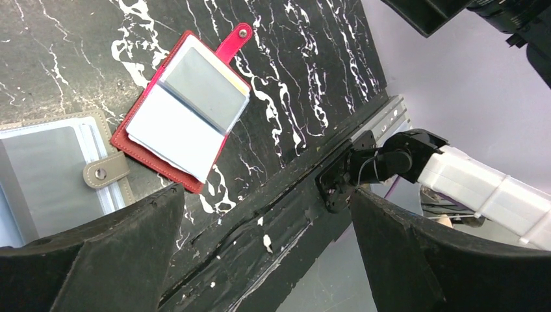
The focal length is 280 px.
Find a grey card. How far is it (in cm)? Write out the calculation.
Pixel: (201, 87)
Edge pixels: (176, 65), (239, 114)
Size in the image = sqrt((239 - 176)^2 + (114 - 65)^2) = 80 px
Physical size ≈ 8.6 cm
Depth = focal length * physical size / size in the image = 280 * 8.6 / 80 = 30.1 cm
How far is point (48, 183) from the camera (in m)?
0.213
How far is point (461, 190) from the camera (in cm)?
37.3
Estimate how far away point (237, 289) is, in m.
0.342
